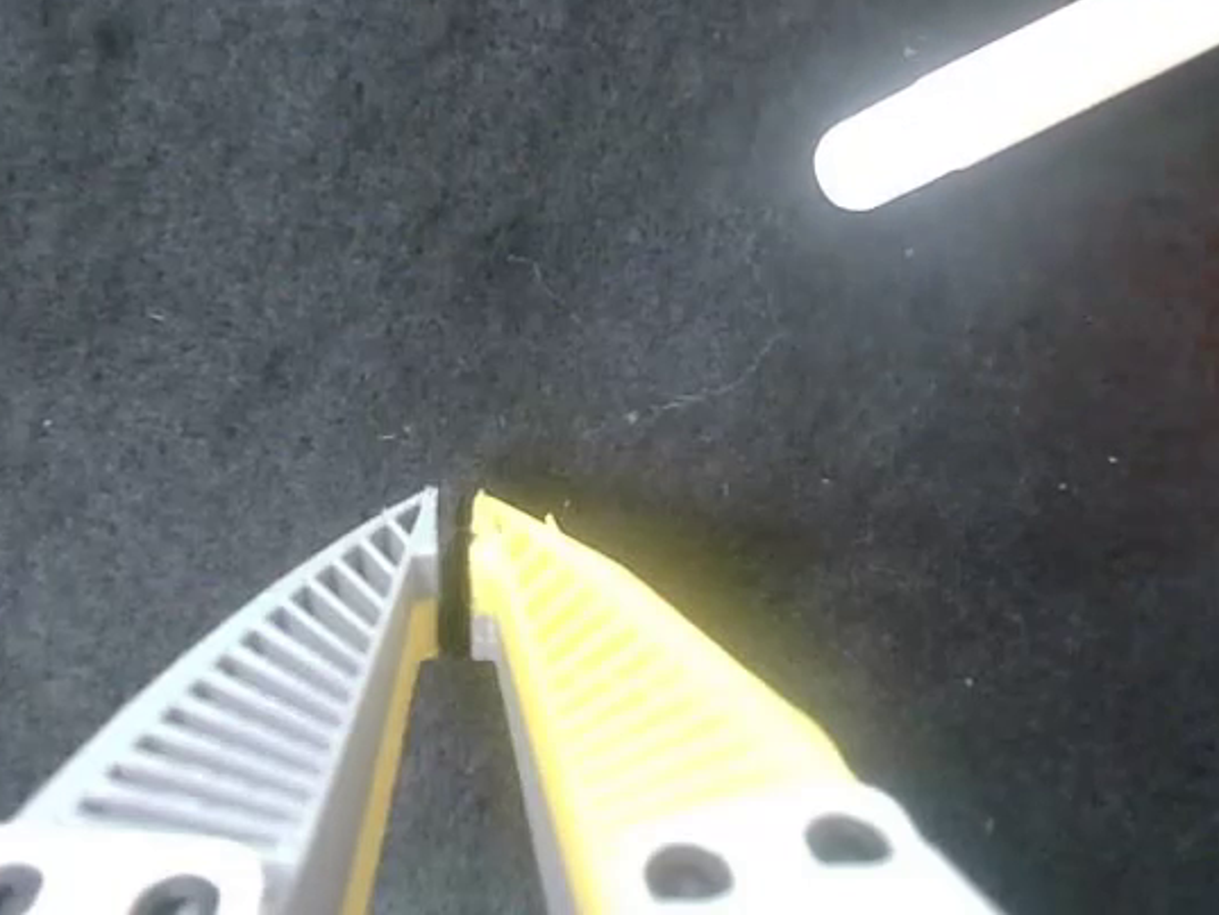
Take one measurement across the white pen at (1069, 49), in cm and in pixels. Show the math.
True size ≈ 1.3 cm
Edges: (1052, 14), (1096, 103)
Apparent size = √((1096 − 1052)² + (103 − 14)²) = 99 px
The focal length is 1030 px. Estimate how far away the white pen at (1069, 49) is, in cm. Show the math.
Distance = focal length × true size / apparent size = 1030 × 1.3 / 99 = 13.5 cm
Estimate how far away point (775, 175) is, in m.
0.14
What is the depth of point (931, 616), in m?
0.14
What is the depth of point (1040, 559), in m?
0.14
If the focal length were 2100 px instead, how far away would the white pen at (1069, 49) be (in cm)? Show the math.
Distance = focal length × true size / apparent size = 2100 × 1.3 / 99 = 27.6 cm
